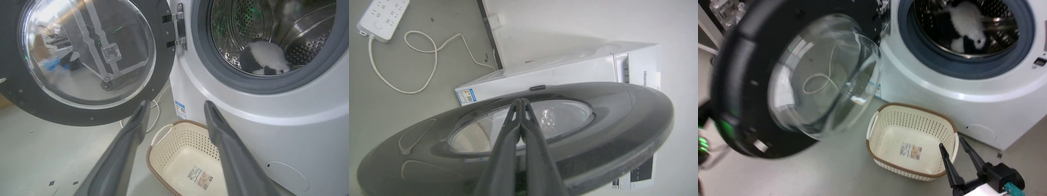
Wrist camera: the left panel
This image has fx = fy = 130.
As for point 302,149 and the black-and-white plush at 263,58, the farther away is the black-and-white plush at 263,58.
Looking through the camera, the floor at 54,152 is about 68.5 cm away.
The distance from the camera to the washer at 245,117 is 39.3 cm.
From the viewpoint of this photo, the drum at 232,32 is 57.9 cm away.
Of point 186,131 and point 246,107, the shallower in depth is point 246,107.
